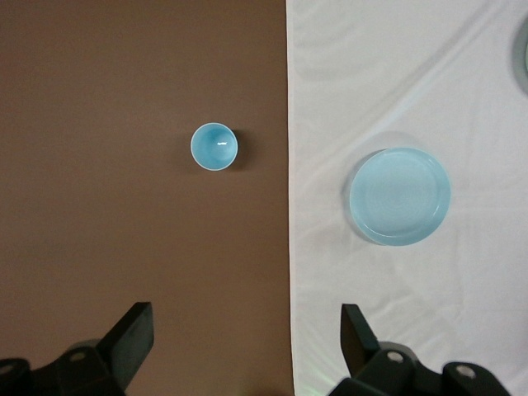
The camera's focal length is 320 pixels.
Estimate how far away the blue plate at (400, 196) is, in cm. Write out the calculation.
Real size ~ 18.4 cm
Edge pixels: (349, 196), (450, 196)
Apparent size = 450 - 349 = 101 px
Depth = focal length * real size / apparent size = 320 * 18.4 / 101 = 58.3 cm
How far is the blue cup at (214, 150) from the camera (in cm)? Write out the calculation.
Real size ~ 8.3 cm
Edge pixels: (214, 123), (214, 171)
Apparent size = 171 - 123 = 48 px
Depth = focal length * real size / apparent size = 320 * 8.3 / 48 = 55.3 cm
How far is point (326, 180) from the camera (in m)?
0.597
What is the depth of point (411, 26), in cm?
55.0
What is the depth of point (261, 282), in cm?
63.5
